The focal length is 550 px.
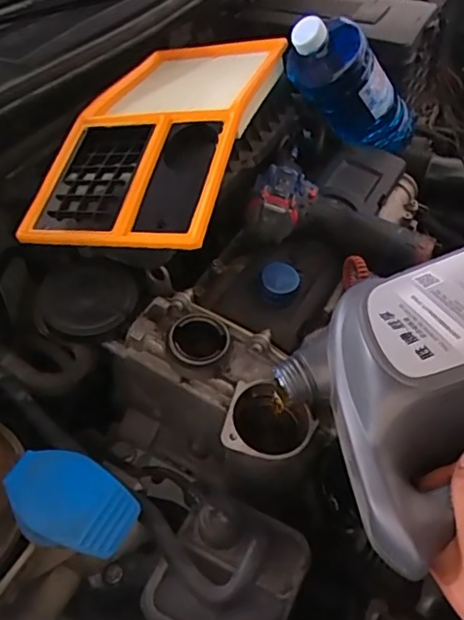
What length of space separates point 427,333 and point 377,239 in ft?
0.671

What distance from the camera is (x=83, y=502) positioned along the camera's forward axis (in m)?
0.391

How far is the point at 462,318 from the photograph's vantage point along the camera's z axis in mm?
403

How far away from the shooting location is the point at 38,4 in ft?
2.215

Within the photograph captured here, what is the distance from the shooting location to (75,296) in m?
0.516

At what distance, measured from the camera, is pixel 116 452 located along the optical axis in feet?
1.846

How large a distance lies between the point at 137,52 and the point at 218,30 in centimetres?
39.9

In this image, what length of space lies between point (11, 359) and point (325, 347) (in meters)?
0.266

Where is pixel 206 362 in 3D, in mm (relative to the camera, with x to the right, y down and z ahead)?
(-22, 44, 477)

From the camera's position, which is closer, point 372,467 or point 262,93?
point 372,467

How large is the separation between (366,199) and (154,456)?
39.7 cm

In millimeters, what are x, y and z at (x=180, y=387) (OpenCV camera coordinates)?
(-47, 70, 509)

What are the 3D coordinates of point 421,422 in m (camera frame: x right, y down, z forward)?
(0.126, 0.074, 0.367)

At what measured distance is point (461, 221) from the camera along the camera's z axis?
2.727 feet

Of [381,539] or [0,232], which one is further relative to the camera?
[0,232]

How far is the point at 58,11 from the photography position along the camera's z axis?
68.8 cm

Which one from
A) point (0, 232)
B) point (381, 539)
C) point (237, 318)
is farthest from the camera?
point (0, 232)

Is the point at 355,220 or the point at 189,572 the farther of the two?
the point at 355,220

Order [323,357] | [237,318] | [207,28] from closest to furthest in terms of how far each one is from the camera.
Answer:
1. [323,357]
2. [237,318]
3. [207,28]

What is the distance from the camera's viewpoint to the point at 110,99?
24.65 inches

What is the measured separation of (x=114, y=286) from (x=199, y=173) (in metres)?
0.136

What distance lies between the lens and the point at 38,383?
1.543 feet

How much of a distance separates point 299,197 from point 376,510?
0.346 meters
